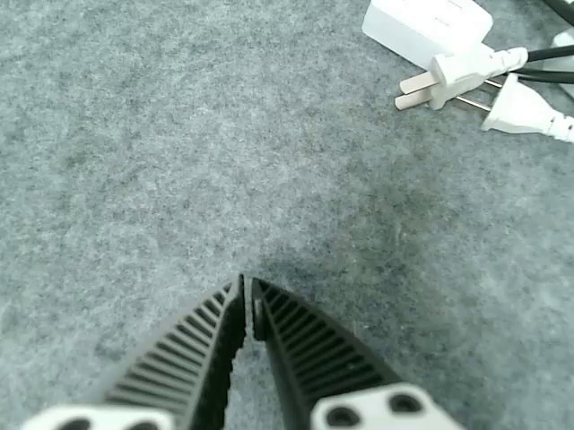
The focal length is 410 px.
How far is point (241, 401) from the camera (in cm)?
14.5
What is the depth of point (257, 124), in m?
0.17
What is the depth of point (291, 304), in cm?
11.2
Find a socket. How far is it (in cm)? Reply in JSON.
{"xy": [428, 24], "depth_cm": 16.1}
